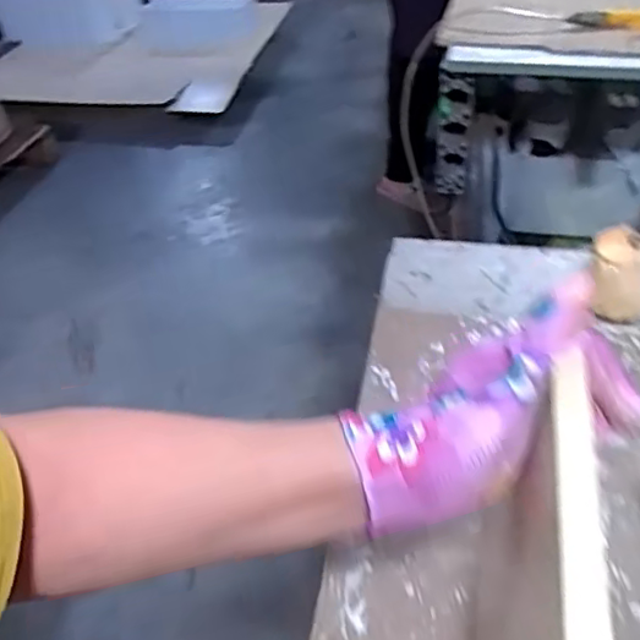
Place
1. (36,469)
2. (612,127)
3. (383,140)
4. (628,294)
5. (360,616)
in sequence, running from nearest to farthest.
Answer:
(36,469), (360,616), (628,294), (612,127), (383,140)

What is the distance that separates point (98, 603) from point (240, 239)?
1.366 m

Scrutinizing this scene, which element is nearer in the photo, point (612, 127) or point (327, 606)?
point (327, 606)

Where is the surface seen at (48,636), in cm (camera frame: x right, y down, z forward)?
(-52.5, 61.2, 138.7)

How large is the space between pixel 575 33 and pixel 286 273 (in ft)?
4.531

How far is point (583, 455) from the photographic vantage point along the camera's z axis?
286 mm

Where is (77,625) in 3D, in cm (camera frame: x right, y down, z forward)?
(-47.3, 59.7, 140.0)

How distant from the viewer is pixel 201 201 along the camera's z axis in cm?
256.7

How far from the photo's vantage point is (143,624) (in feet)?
4.611

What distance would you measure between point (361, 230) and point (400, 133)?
34.0 centimetres

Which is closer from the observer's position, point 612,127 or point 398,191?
point 612,127

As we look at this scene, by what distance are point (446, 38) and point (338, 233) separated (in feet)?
4.105

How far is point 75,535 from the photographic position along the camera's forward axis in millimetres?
308

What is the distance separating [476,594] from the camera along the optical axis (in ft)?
1.472

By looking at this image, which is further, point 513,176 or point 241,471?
point 513,176

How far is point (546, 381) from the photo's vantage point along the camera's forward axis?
315mm

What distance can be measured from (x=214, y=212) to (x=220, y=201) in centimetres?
4.6

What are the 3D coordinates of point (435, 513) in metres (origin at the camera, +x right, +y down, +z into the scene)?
(0.054, 0.090, 0.332)

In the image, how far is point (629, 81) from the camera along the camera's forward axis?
1.111 metres

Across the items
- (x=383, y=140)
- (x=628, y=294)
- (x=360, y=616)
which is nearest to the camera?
(x=360, y=616)

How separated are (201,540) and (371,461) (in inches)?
3.34

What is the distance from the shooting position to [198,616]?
4.626ft

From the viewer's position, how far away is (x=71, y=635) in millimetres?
1389
